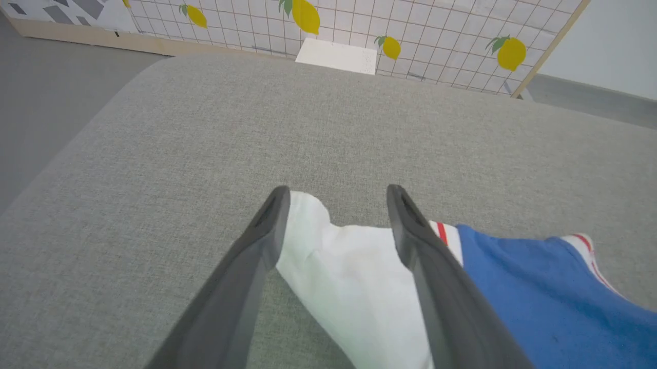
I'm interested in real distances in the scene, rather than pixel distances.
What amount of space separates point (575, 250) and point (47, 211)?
374mm

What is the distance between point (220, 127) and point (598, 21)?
1.051 m

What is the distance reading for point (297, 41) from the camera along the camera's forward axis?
2.345 feet

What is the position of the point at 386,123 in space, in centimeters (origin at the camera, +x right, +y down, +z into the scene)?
(5.6, -5.0, 24.0)

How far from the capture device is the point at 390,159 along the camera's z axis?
21.3 centimetres

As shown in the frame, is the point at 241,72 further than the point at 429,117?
Yes

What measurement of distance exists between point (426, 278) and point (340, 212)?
0.374 ft

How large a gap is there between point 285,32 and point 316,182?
65.2cm

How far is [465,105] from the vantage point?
0.270m

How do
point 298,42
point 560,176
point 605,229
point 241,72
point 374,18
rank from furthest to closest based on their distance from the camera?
point 298,42 > point 374,18 > point 241,72 > point 560,176 > point 605,229

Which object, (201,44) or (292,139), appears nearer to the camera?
(292,139)

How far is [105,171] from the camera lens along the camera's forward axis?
19.9 centimetres

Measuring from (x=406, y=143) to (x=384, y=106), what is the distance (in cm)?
5.3

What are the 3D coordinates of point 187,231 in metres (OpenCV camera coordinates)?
(-0.096, 0.038, 0.172)

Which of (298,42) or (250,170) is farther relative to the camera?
(298,42)

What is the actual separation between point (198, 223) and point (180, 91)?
0.159 meters

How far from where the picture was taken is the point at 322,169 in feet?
0.669

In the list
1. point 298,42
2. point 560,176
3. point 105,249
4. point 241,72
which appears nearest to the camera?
point 105,249

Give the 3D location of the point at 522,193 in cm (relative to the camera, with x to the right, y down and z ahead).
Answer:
(15.9, 1.5, 20.1)

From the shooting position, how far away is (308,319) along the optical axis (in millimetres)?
145

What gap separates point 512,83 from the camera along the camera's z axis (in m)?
0.700

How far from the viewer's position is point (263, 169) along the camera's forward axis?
7.96 inches

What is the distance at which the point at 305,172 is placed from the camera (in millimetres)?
202
